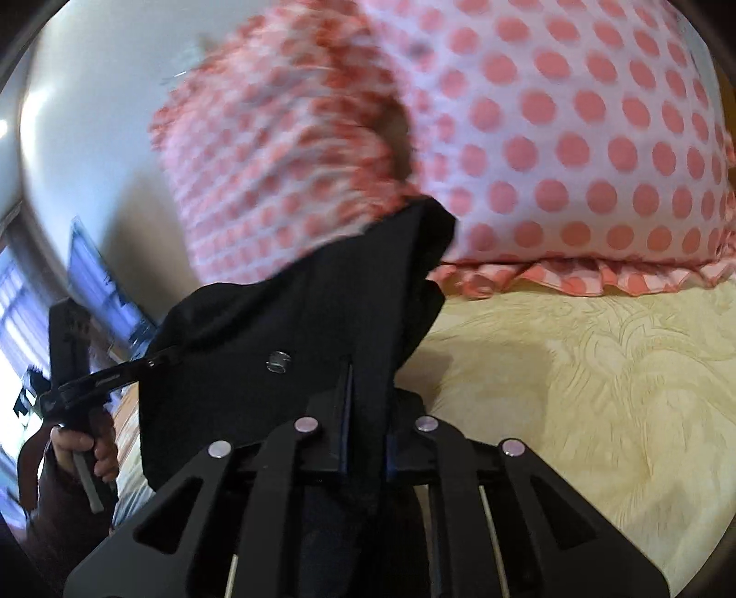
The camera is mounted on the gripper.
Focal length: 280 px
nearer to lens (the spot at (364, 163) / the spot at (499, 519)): spot at (499, 519)
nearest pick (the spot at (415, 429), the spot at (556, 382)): spot at (415, 429)
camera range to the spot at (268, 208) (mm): 328
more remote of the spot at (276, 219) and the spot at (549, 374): spot at (276, 219)
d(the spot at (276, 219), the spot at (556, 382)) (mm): 336
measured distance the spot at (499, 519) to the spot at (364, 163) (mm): 321
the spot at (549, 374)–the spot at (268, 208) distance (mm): 343
